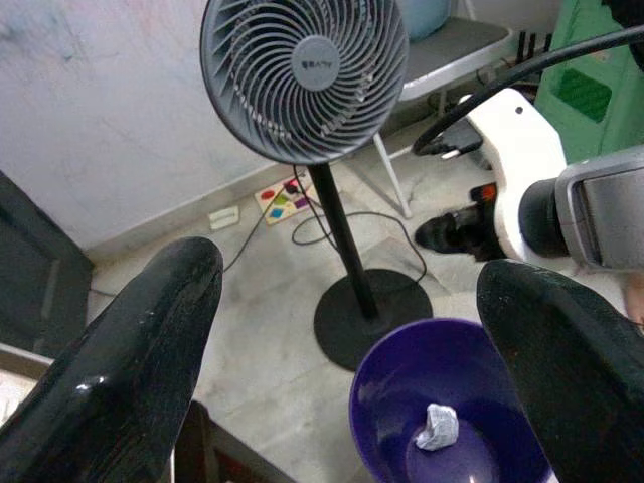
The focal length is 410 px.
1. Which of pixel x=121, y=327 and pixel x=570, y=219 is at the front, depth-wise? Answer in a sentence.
Pixel x=121, y=327 and pixel x=570, y=219 differ in depth, and the closer of them is pixel x=121, y=327.
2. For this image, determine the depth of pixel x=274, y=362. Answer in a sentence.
Pixel x=274, y=362 appears at a camera distance of 975 mm.
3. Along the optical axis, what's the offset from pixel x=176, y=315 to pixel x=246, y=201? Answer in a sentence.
Subtracting the depth of pixel x=176, y=315 from that of pixel x=246, y=201 gives 1340 mm.
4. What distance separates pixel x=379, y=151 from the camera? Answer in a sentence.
The z-distance from the camera to pixel x=379, y=151 is 1135 mm.
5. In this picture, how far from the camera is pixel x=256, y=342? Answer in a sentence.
Pixel x=256, y=342 is at a depth of 1025 mm.
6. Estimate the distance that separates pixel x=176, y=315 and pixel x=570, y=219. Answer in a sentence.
The distance of pixel x=176, y=315 from pixel x=570, y=219 is about 207 mm.
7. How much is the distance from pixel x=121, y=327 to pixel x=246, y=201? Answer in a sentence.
Pixel x=246, y=201 lies at a distance from pixel x=121, y=327 of about 1377 mm.
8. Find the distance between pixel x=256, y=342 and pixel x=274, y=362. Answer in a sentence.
The Euclidean distance from pixel x=256, y=342 to pixel x=274, y=362 measures 80 mm.
